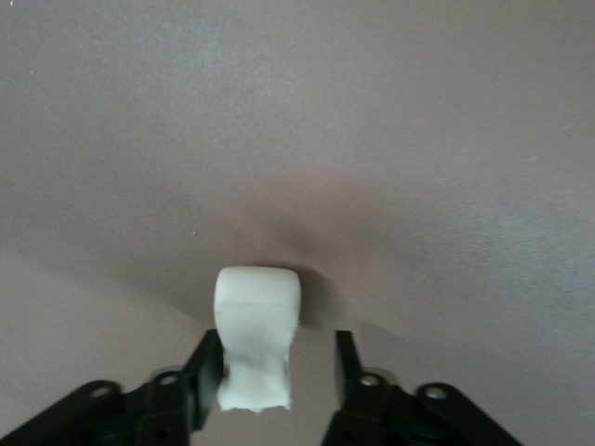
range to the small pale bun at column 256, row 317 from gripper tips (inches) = 1.3
